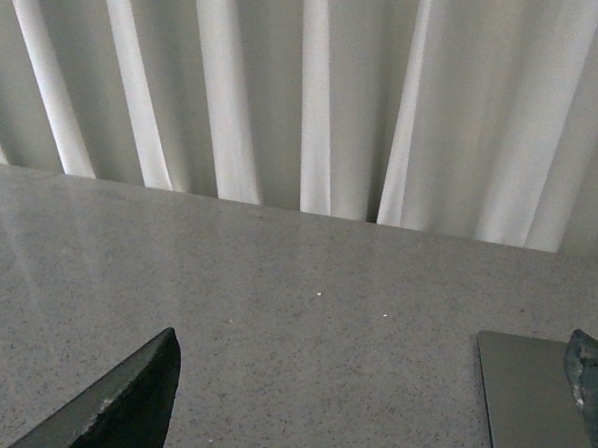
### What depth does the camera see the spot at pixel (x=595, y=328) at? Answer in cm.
~51.2cm

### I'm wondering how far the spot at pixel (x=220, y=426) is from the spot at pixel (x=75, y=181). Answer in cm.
~63.8cm

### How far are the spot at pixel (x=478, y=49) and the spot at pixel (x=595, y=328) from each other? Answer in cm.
~37.0cm

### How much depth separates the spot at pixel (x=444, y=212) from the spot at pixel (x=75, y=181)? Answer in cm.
~15.5cm

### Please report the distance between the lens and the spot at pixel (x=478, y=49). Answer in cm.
~58.4cm

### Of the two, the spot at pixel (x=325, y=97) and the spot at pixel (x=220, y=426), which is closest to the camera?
the spot at pixel (x=220, y=426)

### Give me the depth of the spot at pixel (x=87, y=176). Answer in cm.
~88.7cm

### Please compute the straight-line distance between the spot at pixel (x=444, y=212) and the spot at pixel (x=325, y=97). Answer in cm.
~25.9cm

